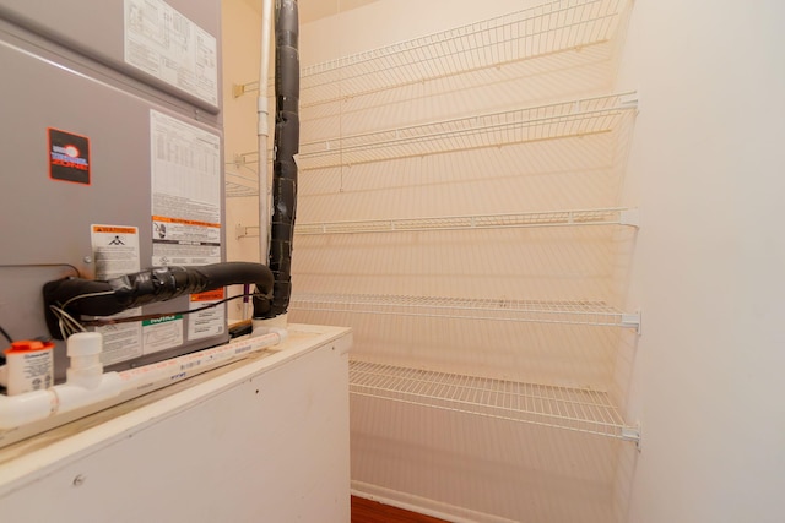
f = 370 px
Would a ruler show the instruction label near (184, 192) as wider than 7 cm? Return a boolean.
True
